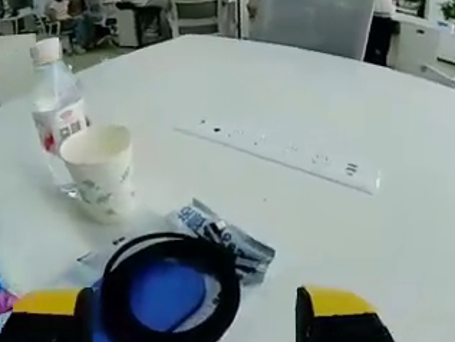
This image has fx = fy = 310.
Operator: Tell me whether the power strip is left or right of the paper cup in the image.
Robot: right
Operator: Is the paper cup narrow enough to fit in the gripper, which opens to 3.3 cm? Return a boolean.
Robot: false
